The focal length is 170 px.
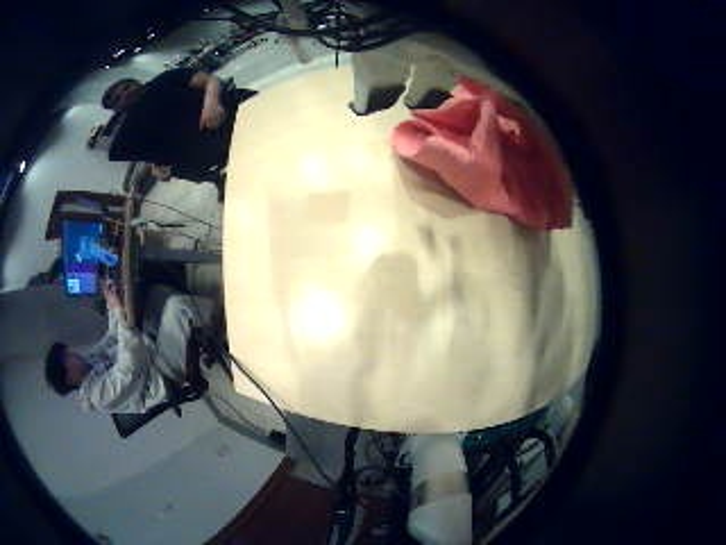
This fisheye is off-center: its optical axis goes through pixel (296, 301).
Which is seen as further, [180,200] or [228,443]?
[180,200]

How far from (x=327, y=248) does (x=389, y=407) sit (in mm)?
255

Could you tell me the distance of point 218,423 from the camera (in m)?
1.525

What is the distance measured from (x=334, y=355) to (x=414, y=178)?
0.904 ft

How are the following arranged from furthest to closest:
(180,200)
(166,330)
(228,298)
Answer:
(180,200), (166,330), (228,298)

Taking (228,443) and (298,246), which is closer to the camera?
(298,246)

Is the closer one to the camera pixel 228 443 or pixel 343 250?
pixel 343 250

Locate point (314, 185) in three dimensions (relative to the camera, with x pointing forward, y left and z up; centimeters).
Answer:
(22.7, -2.7, 18.0)

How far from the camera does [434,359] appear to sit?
7.09 inches

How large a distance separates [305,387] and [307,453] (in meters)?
0.123

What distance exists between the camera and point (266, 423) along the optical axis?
135.4 centimetres

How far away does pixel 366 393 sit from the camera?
0.740ft

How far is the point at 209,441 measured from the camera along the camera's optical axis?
125.1cm

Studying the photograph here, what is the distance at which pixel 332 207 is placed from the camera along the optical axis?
0.220 metres

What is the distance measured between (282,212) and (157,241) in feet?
8.813

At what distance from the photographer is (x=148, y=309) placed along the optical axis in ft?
2.924

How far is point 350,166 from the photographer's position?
199 mm

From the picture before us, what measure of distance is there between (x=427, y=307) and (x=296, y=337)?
0.194 metres

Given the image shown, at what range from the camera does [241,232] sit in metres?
0.298

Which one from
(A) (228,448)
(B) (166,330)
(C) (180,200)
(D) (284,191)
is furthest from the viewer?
(C) (180,200)

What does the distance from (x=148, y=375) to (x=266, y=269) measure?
0.949m

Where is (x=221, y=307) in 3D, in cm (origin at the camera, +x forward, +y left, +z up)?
(142.9, 67.1, -4.9)

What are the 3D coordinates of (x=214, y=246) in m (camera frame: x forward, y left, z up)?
(1.373, 0.730, 0.496)
